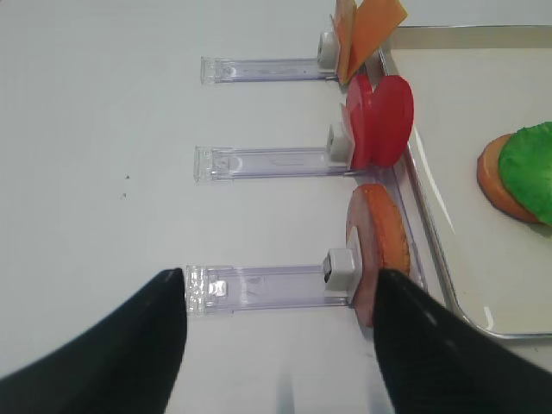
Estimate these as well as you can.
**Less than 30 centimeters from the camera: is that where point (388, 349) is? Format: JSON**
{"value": true}

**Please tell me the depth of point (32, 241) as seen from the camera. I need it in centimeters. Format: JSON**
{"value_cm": 36.8}

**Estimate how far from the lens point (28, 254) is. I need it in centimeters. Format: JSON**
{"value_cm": 36.2}

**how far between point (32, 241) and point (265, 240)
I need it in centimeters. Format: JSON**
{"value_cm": 20.1}

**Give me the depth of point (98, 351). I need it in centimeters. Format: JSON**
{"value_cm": 7.5}

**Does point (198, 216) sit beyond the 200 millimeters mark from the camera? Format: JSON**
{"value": true}

